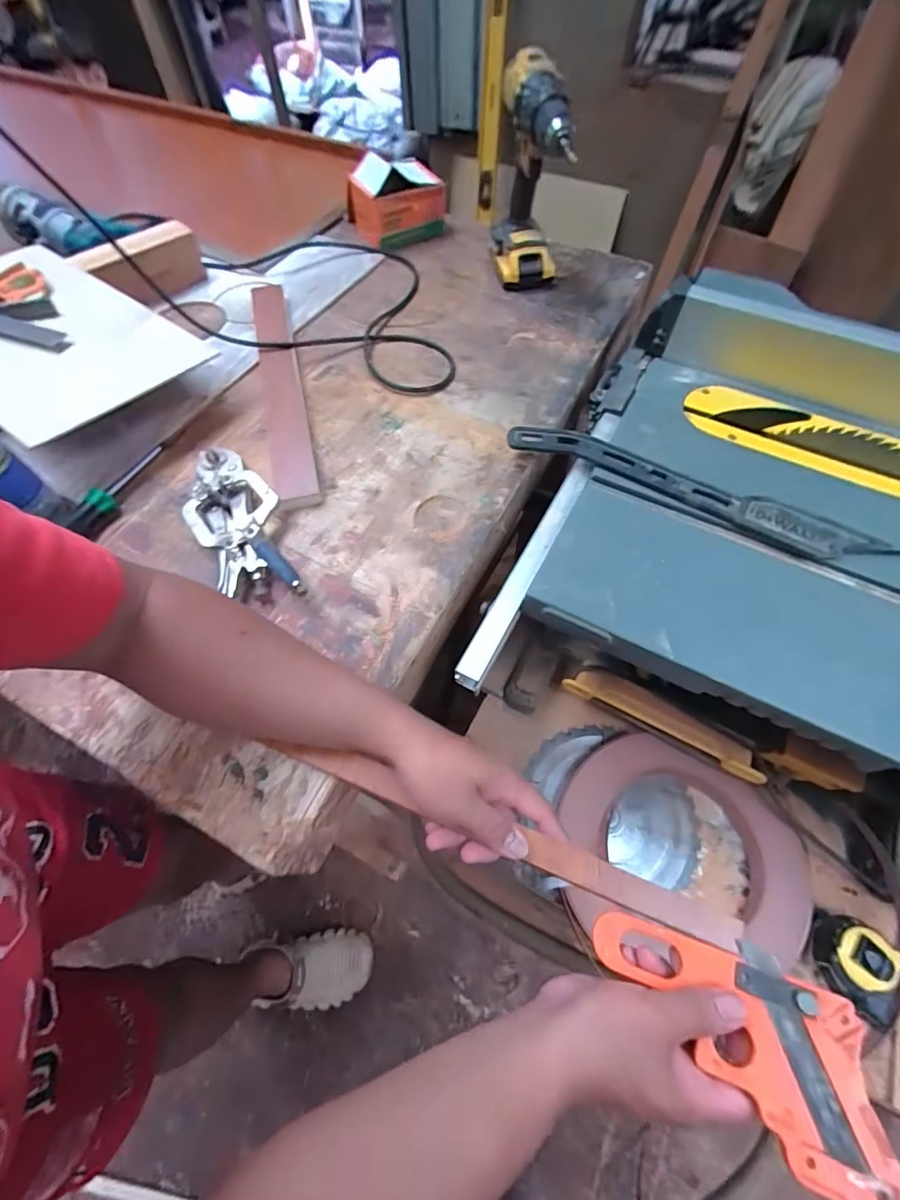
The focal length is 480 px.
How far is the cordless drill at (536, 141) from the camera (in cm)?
65.1
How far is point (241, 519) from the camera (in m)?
0.495
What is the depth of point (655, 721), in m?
0.628
